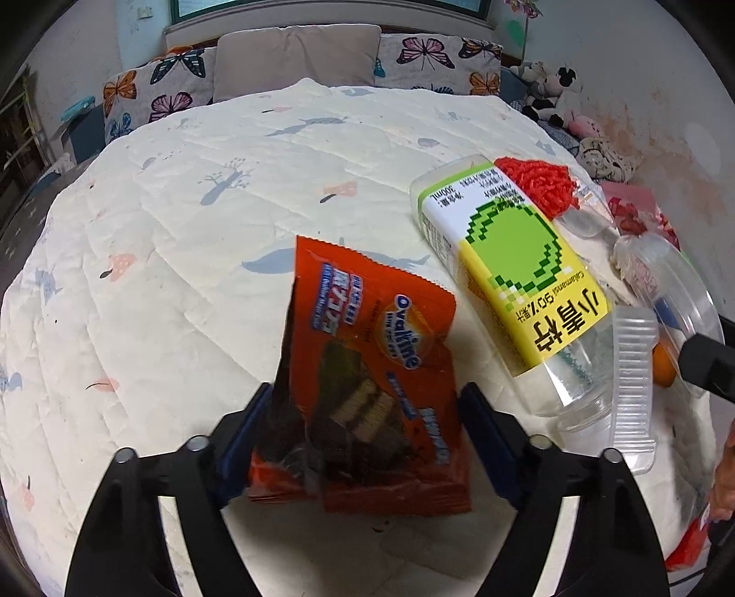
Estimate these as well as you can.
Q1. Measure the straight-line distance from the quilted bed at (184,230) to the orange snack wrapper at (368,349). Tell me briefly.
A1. About 16.0cm, straight-line.

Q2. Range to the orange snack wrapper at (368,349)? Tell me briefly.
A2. About 10.4cm from the camera.

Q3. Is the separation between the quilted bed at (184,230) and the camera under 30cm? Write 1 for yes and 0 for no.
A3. 1

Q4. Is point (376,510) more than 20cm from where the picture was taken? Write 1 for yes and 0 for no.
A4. 0

